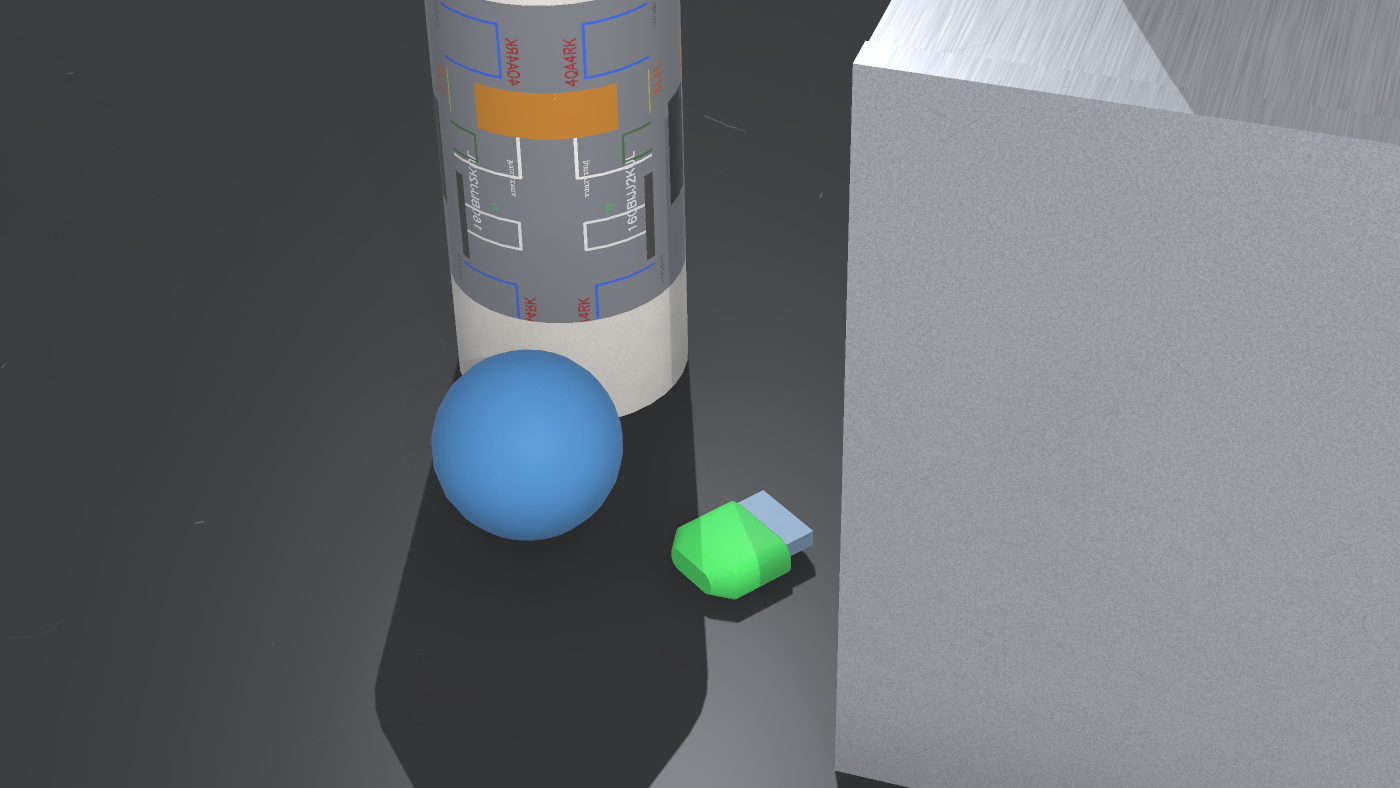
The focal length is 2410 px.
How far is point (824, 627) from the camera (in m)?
0.692
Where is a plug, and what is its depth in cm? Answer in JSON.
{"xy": [739, 546], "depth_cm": 70.3}
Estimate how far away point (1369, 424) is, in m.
0.528
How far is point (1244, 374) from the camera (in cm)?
53.1
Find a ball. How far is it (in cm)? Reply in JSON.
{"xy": [527, 444], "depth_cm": 68.7}
